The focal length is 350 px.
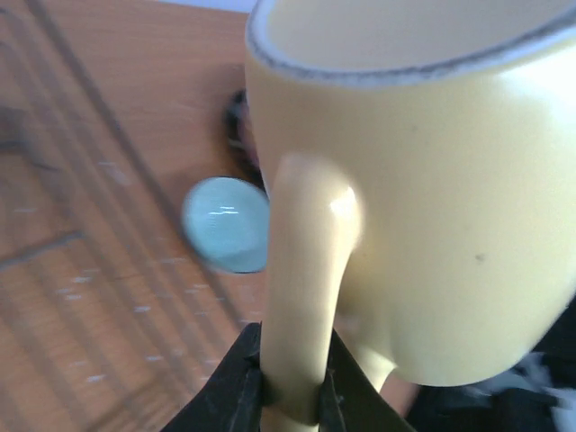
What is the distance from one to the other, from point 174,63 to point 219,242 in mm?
286

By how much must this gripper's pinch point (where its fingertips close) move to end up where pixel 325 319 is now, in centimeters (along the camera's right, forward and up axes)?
(0.7, -2.5, 1.4)

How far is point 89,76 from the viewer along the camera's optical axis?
41.1cm

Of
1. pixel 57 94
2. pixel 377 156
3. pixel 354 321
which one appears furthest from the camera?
pixel 57 94

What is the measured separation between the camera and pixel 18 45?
376 mm

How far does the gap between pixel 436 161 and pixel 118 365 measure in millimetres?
324

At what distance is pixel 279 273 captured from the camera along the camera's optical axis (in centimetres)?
6.8

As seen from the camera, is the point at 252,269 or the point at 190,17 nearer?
the point at 252,269

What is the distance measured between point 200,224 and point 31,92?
0.724 ft

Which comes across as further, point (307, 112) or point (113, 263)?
point (113, 263)

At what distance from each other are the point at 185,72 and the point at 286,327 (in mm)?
521

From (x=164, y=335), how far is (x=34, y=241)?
141mm

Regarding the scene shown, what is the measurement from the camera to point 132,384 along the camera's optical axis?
30.0 centimetres

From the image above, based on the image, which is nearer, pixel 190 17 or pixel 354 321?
pixel 354 321

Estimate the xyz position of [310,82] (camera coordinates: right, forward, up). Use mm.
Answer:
(4, 62, 24)

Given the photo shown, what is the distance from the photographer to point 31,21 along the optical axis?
39.9 centimetres

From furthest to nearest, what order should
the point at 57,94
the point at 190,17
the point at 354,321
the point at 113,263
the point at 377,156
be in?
the point at 190,17, the point at 57,94, the point at 113,263, the point at 354,321, the point at 377,156

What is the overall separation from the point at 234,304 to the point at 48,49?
0.356 meters

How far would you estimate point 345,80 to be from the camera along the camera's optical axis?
0.191 ft

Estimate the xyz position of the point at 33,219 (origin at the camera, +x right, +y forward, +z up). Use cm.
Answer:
(-22.4, 31.1, -0.2)

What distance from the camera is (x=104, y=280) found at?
12.76 inches

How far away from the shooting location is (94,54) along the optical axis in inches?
16.92

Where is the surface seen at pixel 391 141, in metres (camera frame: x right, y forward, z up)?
(0.018, 0.059, 0.013)

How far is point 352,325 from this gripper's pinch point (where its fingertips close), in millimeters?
19

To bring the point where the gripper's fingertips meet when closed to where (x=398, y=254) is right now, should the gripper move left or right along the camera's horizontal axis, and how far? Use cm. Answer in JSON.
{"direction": "right", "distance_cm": 2.3}

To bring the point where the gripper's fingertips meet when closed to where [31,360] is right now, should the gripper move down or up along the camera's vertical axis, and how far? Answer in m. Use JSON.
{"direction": "down", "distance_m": 0.075}

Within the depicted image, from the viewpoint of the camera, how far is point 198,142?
1.532ft
